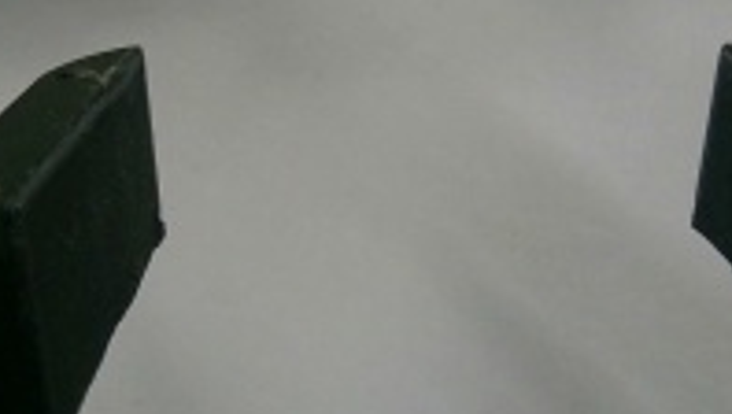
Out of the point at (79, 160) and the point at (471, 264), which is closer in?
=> the point at (79, 160)
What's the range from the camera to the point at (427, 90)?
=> 208 mm
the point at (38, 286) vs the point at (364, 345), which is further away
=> the point at (364, 345)
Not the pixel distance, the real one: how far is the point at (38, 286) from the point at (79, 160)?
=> 13 mm
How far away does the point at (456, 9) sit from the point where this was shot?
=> 219 mm
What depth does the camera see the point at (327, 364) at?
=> 180 mm
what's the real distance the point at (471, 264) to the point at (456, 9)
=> 77 mm
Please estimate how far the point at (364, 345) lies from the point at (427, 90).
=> 69 mm
